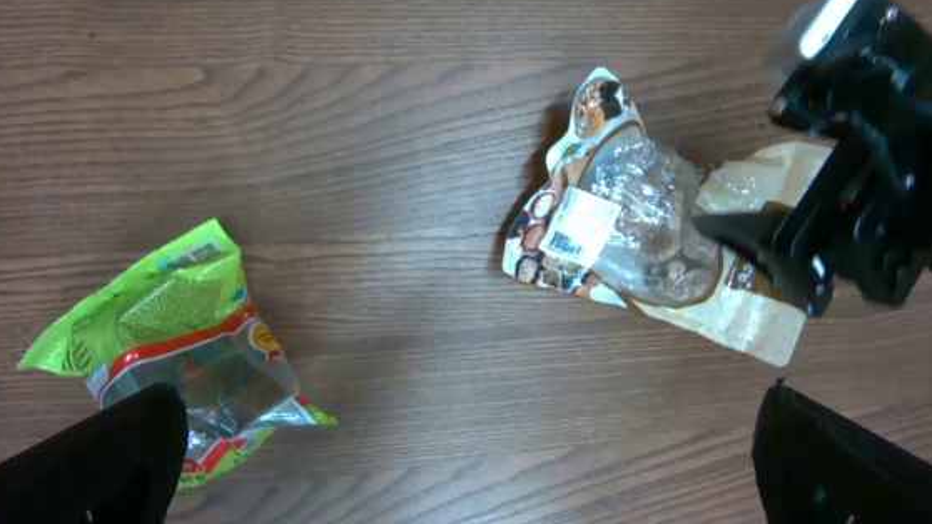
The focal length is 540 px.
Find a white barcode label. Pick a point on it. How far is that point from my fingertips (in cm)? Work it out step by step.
Where the fingertips would meet: pixel (458, 417), depth ~ 9.5 cm
White barcode label: pixel (585, 217), depth ~ 36.3 cm
Forward = object depth - fingertip depth = 36.3 - 9.5 = 26.8 cm
Right of the fingertips ~ 8.2 cm
Down from the fingertips ~ -3.9 cm
Straight-line distance = sqrt(forward**2 + right**2 + down**2) = sqrt(26.8**2 + 8.2**2 + (-3.9)**2) = 28.3 cm
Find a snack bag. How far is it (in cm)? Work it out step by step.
Position in the image: (169, 329)
Opposite edges: (114, 280), (221, 473)
Apparent size = sqrt((221 - 114)**2 + (473 - 280)**2) = 221 px
Physical size ~ 12.7 cm
Depth = focal length * physical size / apparent size = 540 * 12.7 / 221 = 31.0 cm
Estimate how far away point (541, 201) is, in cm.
36.9
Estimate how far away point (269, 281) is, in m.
0.367
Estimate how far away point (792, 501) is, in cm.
8.0
